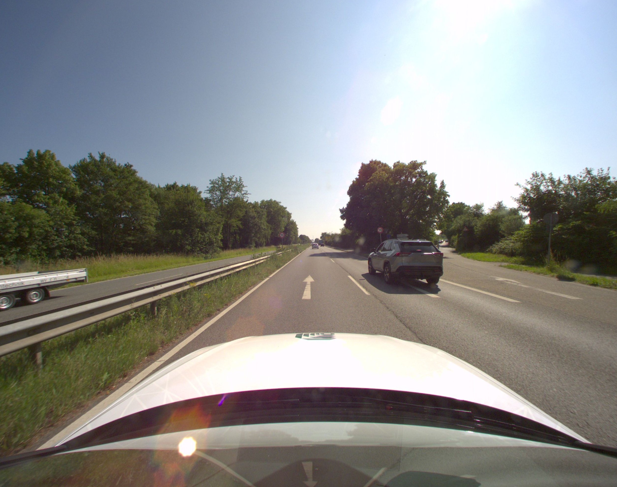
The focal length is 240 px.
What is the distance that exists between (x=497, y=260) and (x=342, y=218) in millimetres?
24063

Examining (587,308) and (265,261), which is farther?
(265,261)

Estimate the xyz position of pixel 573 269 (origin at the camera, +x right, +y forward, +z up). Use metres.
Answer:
(15.08, 13.48, -1.49)

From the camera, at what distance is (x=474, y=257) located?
23826 millimetres

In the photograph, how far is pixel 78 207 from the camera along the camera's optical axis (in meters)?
26.7

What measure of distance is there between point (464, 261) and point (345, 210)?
72.2 feet

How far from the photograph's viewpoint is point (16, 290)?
7.23 m

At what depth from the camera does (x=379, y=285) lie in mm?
8496

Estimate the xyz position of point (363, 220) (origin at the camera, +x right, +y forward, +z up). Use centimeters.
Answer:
(898, 3914, 372)

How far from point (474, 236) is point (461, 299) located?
3842cm

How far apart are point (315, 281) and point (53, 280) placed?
355 inches

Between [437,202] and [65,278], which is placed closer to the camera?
[65,278]

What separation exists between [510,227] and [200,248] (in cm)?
3810

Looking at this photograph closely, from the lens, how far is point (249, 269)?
10546 millimetres

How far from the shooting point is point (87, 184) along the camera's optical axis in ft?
89.3

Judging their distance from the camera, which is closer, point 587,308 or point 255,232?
point 587,308

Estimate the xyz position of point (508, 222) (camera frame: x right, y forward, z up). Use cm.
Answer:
(2333, 2771, 241)

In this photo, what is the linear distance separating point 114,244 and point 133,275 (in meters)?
17.6

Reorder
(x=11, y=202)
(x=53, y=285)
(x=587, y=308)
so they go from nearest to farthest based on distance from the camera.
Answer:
(x=587, y=308)
(x=53, y=285)
(x=11, y=202)

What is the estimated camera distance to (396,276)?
7.85 meters

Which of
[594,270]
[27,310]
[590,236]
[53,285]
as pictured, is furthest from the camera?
[590,236]

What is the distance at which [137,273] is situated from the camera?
673 inches

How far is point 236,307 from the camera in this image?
604 centimetres
